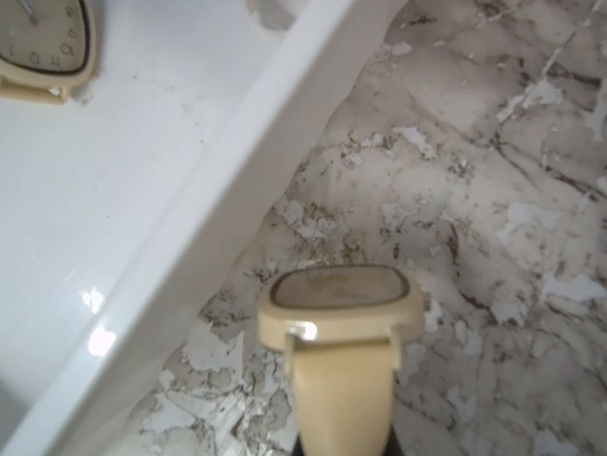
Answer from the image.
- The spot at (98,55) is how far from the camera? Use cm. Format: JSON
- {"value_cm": 13.2}
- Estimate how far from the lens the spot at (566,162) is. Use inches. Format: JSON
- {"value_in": 4.2}
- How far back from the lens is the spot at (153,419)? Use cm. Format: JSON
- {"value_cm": 12.6}
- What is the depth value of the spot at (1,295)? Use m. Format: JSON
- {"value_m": 0.135}
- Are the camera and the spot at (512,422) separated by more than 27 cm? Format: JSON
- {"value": false}
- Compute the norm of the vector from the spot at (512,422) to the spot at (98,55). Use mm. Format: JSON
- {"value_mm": 158}
